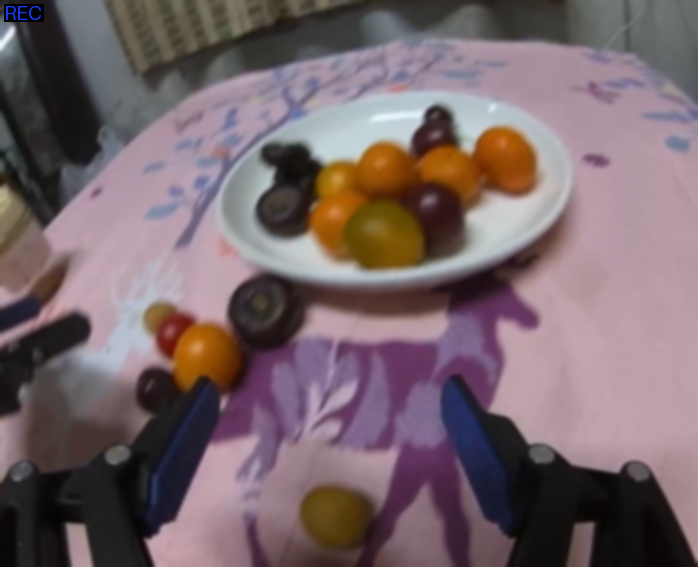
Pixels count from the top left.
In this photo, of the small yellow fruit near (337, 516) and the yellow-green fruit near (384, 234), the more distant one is the yellow-green fruit.
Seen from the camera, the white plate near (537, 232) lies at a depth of 6.5 inches.
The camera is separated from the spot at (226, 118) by 18.9 inches.
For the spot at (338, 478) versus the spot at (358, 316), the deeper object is the spot at (358, 316).
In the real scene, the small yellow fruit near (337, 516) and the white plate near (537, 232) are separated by 6.1 inches, point to point.
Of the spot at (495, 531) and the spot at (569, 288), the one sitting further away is the spot at (569, 288).
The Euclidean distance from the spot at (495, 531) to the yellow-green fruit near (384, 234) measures 5.4 inches.
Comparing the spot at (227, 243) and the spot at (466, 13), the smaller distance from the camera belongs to the spot at (227, 243).
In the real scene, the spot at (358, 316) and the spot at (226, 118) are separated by 16.9 inches, point to point.
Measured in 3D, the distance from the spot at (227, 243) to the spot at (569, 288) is 9.2 inches.
